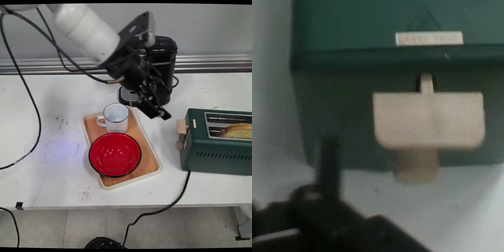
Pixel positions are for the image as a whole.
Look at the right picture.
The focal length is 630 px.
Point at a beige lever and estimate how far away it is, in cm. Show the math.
Location: (430, 120)
Endpoints: (380, 144), (483, 105)
Size in the image = √((483 - 380)² + (144 - 105)²) = 110 px
True size ≈ 5.2 cm
Distance from the camera = focal length · true size / size in the image = 630 · 5.2 / 110 = 29.8 cm
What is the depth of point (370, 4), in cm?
29.8
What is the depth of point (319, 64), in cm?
28.8
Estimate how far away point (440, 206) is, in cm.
41.7
